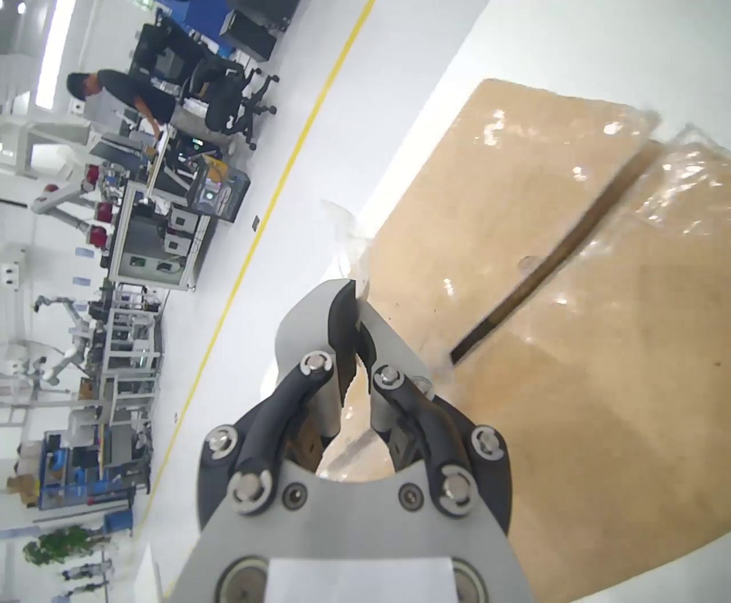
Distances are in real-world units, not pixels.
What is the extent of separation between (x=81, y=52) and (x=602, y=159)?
7.247m

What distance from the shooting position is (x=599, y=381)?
0.110 metres

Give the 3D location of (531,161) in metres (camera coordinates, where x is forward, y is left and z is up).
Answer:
(0.138, -0.092, 0.074)

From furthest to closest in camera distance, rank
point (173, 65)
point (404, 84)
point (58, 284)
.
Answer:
point (58, 284) → point (173, 65) → point (404, 84)

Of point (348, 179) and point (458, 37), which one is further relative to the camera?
point (348, 179)

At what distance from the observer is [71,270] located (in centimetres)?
463.8

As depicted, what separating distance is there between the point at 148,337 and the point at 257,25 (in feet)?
14.795

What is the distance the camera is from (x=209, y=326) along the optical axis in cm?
281.3

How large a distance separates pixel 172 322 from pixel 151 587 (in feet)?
11.471

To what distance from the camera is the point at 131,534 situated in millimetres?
4463

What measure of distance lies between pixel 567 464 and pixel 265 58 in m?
3.745

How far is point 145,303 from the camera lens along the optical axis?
4739 millimetres

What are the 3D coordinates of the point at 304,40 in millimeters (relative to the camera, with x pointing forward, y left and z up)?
(2139, 420, 2184)

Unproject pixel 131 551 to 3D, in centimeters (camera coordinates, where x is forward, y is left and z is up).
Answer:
(419.0, 385.7, -427.6)

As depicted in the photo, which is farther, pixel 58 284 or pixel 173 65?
pixel 58 284

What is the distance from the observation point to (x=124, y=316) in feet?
14.424

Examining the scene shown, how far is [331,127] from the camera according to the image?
1.675 meters

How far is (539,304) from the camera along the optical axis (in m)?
0.125

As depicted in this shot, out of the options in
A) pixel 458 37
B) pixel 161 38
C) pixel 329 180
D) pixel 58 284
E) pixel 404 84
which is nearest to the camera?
pixel 458 37

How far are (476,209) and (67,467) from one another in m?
6.693

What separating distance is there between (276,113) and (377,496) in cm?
286.6

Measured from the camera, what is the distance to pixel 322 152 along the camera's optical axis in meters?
1.712

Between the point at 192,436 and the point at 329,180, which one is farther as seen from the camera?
the point at 192,436
